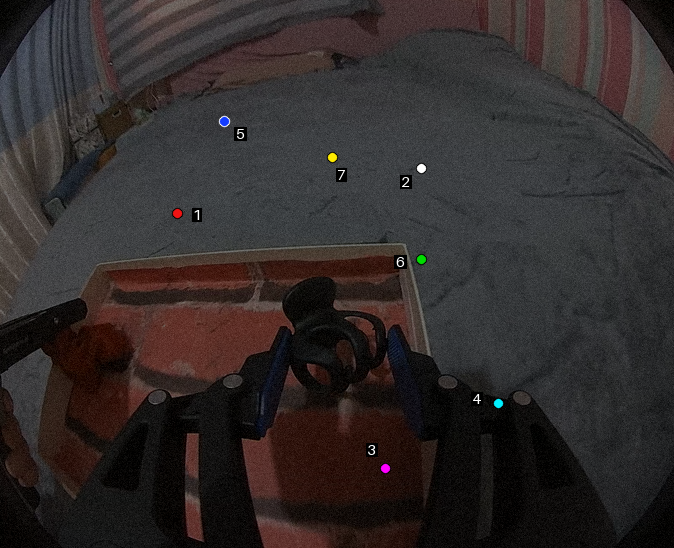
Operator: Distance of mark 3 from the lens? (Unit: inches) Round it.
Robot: 5
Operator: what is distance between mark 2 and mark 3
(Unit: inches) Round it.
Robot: 13
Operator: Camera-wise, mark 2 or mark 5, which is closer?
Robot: mark 2
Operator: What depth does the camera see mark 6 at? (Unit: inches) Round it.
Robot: 8
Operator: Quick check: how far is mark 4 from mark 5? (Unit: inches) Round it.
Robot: 29
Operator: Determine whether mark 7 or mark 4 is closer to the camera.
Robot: mark 4
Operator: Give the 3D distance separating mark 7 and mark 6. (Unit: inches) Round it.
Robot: 8
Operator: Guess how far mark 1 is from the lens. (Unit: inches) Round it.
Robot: 12
